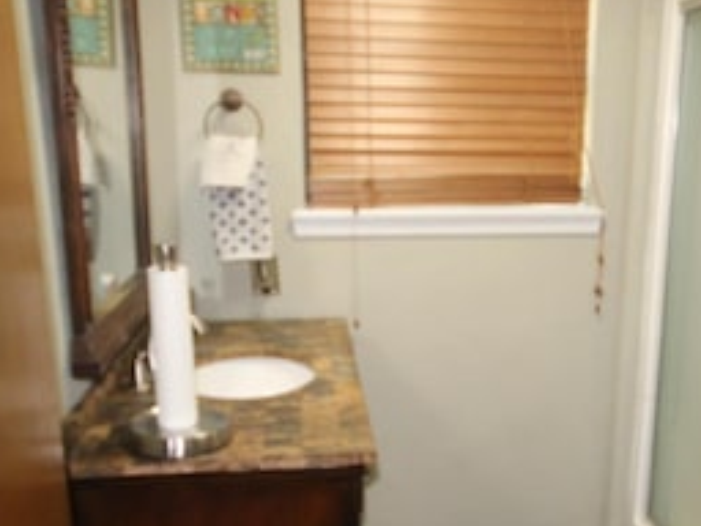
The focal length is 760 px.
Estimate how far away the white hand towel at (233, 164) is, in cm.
208.6
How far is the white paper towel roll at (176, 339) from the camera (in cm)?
134.7
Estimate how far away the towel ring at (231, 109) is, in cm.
216.2
